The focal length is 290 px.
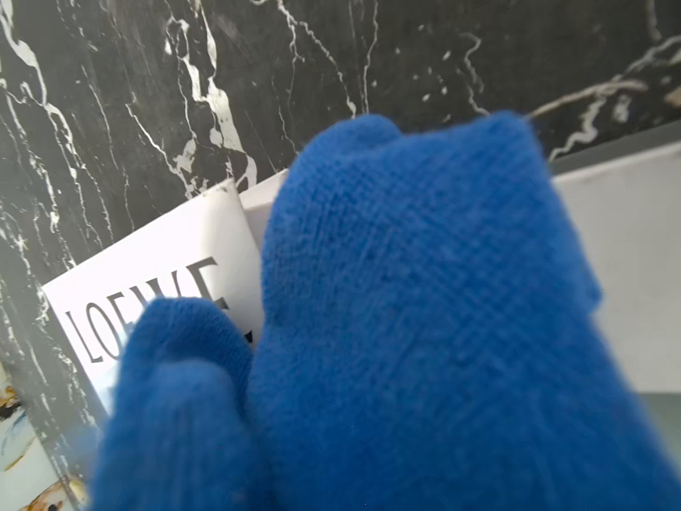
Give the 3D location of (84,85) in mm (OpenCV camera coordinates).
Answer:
(-142, -88, 154)

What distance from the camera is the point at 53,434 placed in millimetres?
382

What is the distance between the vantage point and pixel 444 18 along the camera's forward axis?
8.5 centimetres

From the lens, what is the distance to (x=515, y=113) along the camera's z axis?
0.283 feet

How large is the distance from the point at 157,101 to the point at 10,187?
202 mm

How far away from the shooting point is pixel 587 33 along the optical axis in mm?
76

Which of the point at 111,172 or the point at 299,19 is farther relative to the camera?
the point at 111,172

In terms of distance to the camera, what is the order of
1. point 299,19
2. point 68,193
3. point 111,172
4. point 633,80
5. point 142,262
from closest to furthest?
point 633,80, point 299,19, point 142,262, point 111,172, point 68,193

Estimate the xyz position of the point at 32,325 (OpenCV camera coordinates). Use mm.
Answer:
(-328, 69, 292)

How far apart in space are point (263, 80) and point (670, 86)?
12.2 cm

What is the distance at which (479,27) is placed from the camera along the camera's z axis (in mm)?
84

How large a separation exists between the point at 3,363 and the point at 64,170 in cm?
39.4

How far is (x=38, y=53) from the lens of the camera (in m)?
0.163

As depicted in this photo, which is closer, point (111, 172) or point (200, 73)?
point (200, 73)

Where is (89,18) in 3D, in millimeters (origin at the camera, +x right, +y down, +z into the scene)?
(-126, -111, 139)

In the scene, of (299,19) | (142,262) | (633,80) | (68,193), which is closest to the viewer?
(633,80)

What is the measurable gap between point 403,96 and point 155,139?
0.414ft

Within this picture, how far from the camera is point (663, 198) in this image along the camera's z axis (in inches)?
2.97

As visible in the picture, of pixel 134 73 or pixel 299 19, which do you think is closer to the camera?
pixel 299 19

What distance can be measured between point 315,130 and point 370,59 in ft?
0.095

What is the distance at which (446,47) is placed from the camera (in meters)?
0.088

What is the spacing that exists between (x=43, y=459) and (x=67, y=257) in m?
0.504

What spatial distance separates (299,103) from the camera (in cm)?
11.0
